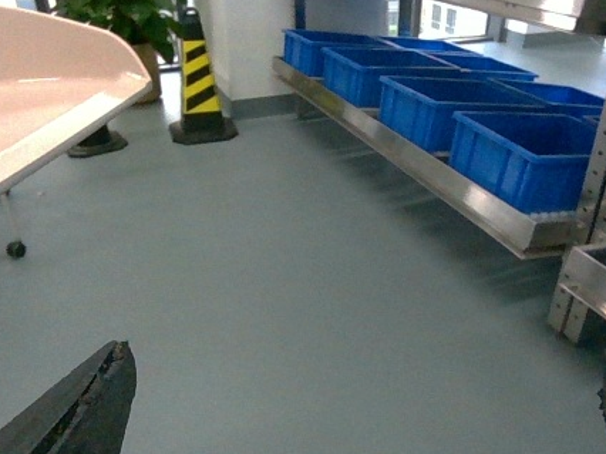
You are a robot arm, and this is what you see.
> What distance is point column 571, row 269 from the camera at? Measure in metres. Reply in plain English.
Point column 571, row 269 sits 1.3 meters from the camera.
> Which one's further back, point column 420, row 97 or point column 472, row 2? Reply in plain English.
Looking at point column 420, row 97 and point column 472, row 2, the one further back is point column 420, row 97.
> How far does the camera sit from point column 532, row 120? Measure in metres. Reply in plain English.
The distance from the camera to point column 532, row 120 is 1.8 meters.
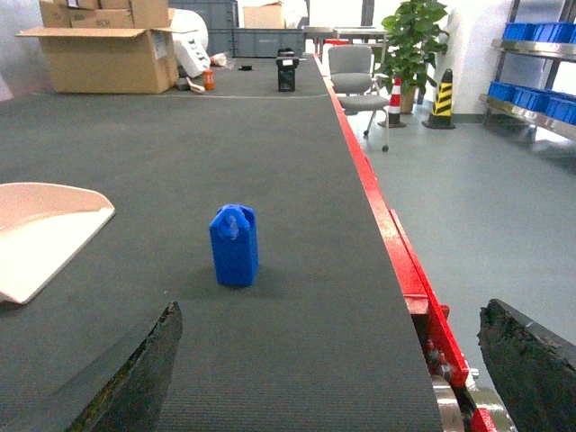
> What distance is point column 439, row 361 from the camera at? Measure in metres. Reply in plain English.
Point column 439, row 361 sits 0.4 meters from the camera.
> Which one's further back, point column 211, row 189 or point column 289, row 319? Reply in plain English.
Looking at point column 211, row 189 and point column 289, row 319, the one further back is point column 211, row 189.
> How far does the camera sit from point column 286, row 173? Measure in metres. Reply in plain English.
The distance from the camera to point column 286, row 173 is 0.8 meters.
